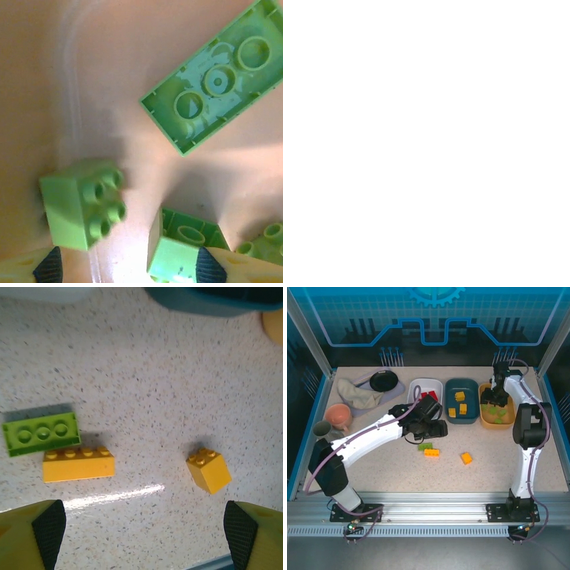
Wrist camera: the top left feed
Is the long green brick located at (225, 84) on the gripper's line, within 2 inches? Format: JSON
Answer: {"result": false}
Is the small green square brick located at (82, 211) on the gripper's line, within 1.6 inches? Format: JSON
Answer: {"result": true}
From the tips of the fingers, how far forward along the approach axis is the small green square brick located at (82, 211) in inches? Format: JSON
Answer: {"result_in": 0.7}
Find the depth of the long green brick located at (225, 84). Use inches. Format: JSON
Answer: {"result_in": 4.4}
